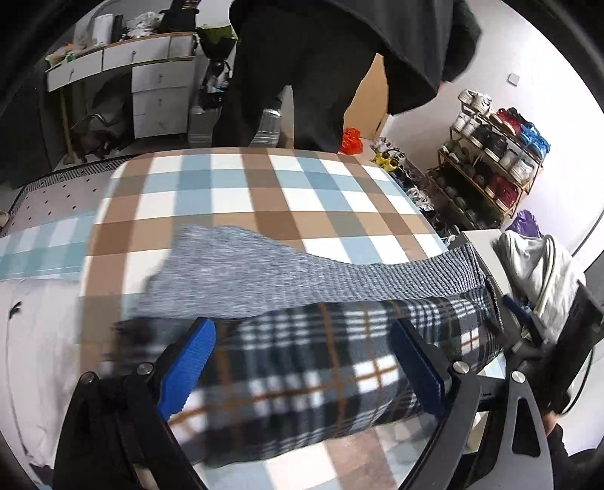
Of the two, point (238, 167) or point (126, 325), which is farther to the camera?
point (238, 167)

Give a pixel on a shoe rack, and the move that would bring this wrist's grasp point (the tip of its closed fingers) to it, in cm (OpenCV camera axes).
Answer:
(488, 160), offset (110.0, -60.5, 82.4)

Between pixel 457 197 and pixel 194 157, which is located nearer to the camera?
pixel 194 157

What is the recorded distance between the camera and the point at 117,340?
0.147 metres

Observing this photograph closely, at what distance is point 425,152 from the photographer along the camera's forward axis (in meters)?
1.571

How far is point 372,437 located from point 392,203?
40.1 cm

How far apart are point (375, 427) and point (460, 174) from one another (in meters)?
1.586

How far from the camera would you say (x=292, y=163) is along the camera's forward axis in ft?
1.368

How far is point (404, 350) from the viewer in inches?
3.59

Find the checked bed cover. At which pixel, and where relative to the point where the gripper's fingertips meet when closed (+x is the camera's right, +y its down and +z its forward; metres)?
(264, 181), offset (-0.059, -0.154, 0.223)

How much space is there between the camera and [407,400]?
0.162m

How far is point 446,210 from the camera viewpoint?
4.325 ft

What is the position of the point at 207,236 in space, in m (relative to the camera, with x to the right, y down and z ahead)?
(-0.104, -0.021, 0.241)

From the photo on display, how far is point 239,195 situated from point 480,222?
4.571 feet

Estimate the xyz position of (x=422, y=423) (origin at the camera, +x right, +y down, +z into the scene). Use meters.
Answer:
(0.125, 0.174, 0.171)

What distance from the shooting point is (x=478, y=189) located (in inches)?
41.12

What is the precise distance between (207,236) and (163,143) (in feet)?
3.832

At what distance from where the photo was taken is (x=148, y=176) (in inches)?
11.21

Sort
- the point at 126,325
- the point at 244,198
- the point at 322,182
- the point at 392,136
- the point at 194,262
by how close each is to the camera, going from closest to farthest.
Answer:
the point at 126,325 → the point at 194,262 → the point at 244,198 → the point at 322,182 → the point at 392,136

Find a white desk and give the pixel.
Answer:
(148, 78)
